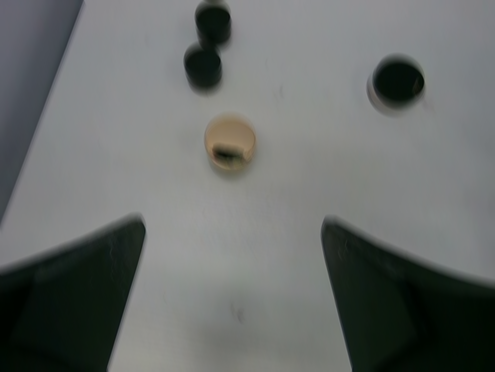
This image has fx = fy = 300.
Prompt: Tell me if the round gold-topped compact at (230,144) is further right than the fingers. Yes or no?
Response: No.

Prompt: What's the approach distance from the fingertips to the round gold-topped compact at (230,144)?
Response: 15.8 cm.

